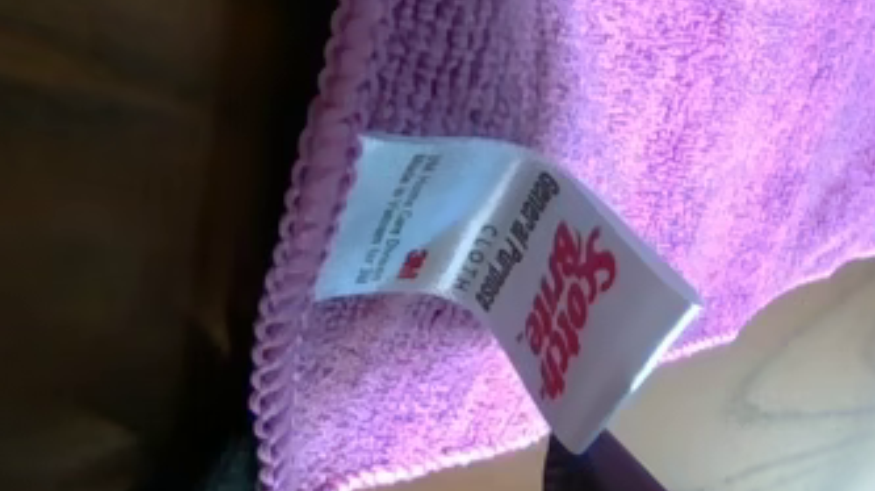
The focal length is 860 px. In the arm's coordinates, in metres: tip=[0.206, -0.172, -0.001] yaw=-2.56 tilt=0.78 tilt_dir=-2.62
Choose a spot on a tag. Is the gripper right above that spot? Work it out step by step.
Tag: at (474, 227)
Spot straight below the gripper: (344, 415)
Gap right in the image ≈ 0.015 m
Gap up in the image ≈ 0.023 m
Image right, in the arm's axes = (cos(yaw), sin(yaw)) = (cos(-2.56), sin(-2.56)) = (-0.836, -0.549)
Image up, in the arm's axes = (-sin(yaw), cos(yaw)) = (0.549, -0.836)
Move = gap right · image right + gap up · image up = 0.015 · (-0.836, -0.549) + 0.023 · (0.549, -0.836) = (0.000, -0.027) m
Target = tip + move = (0.206, -0.172) + (0.000, -0.027) = (0.206, -0.199) m
Distance to move = √(0.000² + (-0.027)²) = 0.027 m
Lined up (within 0.02 m)? 0.027 ≥ 0.02, so no
